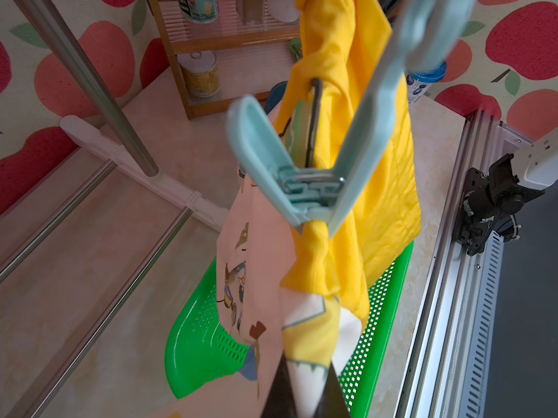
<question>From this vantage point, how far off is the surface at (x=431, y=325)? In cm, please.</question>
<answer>approx. 45.7 cm</answer>
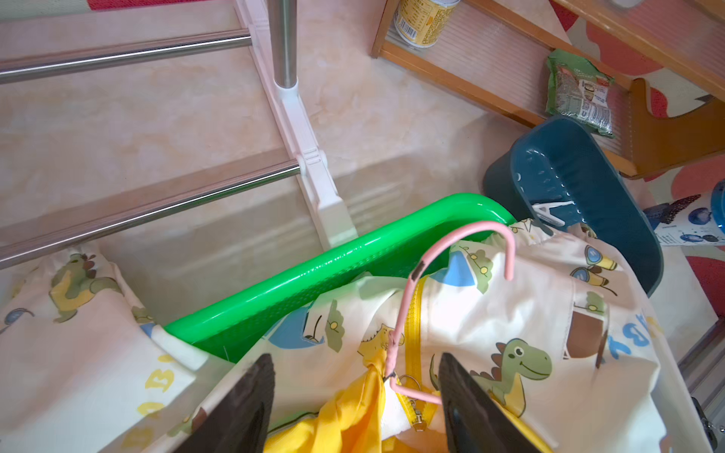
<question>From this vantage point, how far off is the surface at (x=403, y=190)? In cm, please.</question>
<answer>approx. 33.6 cm</answer>
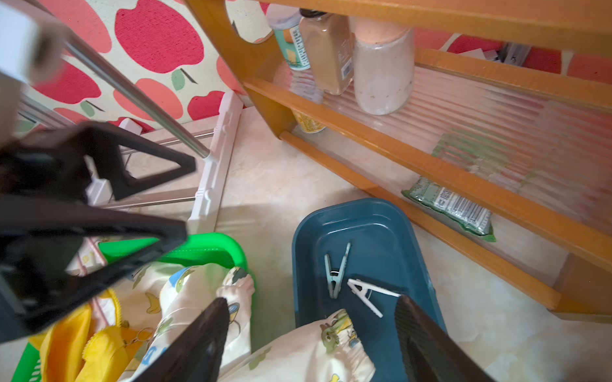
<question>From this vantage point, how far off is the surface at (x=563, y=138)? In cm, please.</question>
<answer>approx. 19.3 cm</answer>
